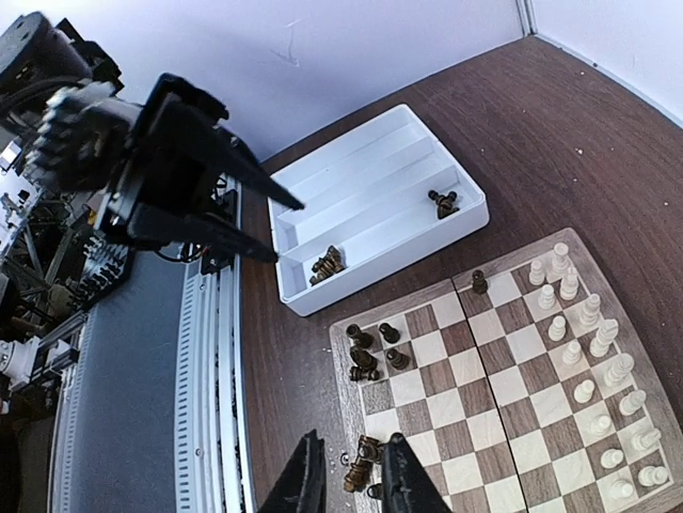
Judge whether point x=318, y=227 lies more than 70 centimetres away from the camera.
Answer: no
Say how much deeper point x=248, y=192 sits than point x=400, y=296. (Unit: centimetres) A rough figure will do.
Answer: approx. 28 centimetres
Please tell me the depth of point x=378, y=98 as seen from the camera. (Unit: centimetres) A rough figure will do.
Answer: approx. 74 centimetres
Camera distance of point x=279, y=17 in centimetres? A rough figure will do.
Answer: approx. 57 centimetres
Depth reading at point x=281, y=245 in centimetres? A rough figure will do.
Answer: approx. 50 centimetres
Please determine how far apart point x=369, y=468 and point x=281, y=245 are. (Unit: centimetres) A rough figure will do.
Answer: approx. 31 centimetres
